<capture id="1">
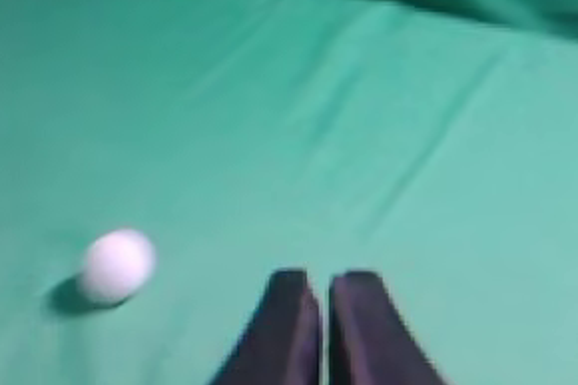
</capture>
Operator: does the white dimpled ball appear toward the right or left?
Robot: left
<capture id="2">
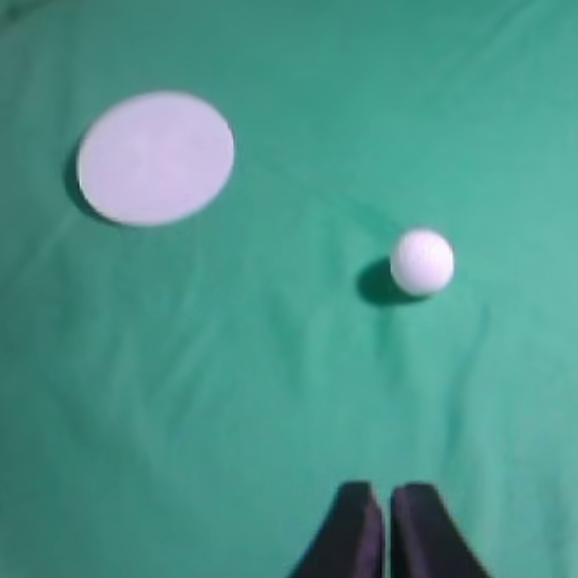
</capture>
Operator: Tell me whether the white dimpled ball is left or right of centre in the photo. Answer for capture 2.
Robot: right
